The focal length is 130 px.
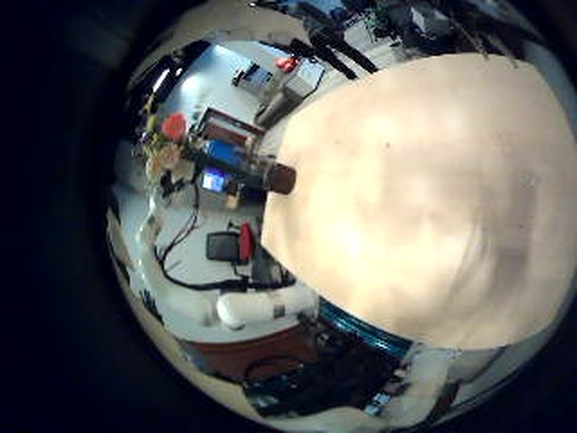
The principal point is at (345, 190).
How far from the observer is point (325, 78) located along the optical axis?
2.258 metres

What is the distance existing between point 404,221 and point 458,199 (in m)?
0.110

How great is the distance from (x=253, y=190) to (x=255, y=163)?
174.7 cm

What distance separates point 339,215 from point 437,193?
234 mm

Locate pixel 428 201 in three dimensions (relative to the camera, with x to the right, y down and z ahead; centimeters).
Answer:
(15.5, 2.0, 23.1)

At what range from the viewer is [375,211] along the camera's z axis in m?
0.292

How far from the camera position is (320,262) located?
356mm

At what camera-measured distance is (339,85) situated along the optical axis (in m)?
1.859

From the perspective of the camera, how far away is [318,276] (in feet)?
1.140

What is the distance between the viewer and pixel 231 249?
1.497m

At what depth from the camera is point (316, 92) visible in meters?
2.275

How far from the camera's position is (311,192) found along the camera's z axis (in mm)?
445

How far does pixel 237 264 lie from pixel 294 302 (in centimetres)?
191.6

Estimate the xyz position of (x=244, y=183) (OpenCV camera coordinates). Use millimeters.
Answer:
(-350, -26, 396)

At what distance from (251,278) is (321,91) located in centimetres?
312.9

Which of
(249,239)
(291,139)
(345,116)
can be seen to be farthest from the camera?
(249,239)

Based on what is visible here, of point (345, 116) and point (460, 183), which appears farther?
point (345, 116)

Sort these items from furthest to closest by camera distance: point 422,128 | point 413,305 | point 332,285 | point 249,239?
point 249,239, point 332,285, point 422,128, point 413,305

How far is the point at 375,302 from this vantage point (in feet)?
0.781

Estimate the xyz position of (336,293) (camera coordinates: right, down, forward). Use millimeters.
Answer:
(-26, 268, 301)

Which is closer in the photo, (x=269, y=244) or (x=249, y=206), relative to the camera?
(x=269, y=244)

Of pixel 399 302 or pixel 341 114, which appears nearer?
pixel 399 302

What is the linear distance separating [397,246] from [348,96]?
1.666 feet
